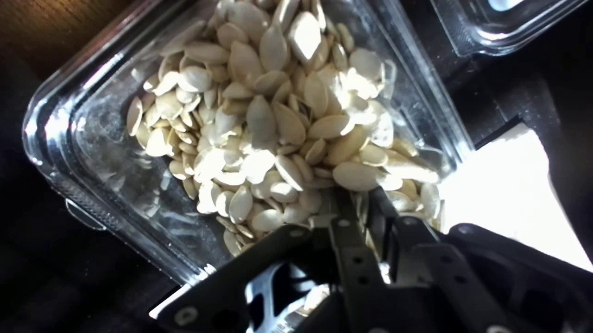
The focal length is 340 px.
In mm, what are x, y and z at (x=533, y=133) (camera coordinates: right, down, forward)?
(151, -23, 219)

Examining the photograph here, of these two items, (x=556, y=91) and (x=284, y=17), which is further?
(x=556, y=91)

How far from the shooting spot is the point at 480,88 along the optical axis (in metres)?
0.20

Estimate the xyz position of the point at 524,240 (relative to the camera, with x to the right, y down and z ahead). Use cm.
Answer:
(17.1, 5.5, 25.9)

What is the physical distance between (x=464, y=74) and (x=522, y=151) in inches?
2.83

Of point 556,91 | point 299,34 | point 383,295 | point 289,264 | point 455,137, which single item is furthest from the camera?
point 556,91

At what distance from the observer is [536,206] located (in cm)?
24.5

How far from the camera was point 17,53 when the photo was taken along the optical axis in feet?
0.56

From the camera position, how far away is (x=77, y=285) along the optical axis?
242 millimetres

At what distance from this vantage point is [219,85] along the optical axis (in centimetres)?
15.0

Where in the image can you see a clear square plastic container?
(110, 166)

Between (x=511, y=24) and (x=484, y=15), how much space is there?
0.056 feet

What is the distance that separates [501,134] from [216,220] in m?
0.18

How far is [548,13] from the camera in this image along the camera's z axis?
185 mm

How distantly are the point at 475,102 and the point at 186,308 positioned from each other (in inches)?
7.76

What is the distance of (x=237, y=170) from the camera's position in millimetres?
163

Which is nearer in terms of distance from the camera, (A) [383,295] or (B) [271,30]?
(A) [383,295]

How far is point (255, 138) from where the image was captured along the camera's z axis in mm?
150
